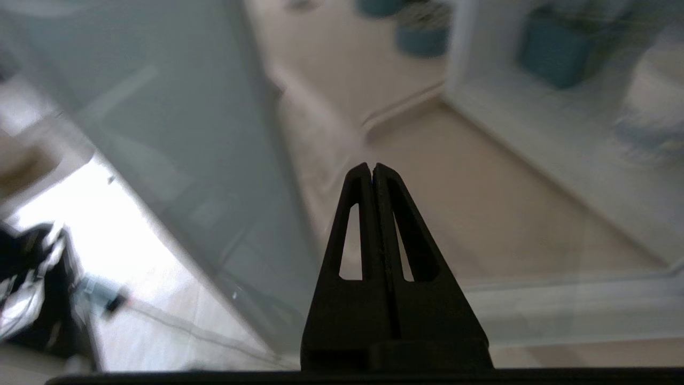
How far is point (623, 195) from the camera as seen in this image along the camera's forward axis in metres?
0.34

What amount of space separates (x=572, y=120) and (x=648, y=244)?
16.2 centimetres

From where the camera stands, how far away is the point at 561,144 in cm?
39.8

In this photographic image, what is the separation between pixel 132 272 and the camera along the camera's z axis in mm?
1596

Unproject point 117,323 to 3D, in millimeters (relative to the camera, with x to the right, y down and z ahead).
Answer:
(-965, 556, 1457)

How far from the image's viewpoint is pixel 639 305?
32.3 cm

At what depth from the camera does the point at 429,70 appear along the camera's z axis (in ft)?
2.08

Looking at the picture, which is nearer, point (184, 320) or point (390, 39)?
point (390, 39)

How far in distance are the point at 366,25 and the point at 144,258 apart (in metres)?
1.44

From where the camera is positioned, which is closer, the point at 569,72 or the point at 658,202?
the point at 658,202

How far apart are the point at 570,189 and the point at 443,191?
0.14 metres

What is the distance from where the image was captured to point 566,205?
1.321ft

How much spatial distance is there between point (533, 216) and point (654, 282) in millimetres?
124

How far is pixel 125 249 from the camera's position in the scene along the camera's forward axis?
1566mm

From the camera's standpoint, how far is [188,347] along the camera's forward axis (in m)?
1.31

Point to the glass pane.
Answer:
(160, 133)

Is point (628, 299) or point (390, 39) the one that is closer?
point (628, 299)

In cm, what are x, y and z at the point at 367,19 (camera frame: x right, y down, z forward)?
(5.4, -40.4, 80.5)
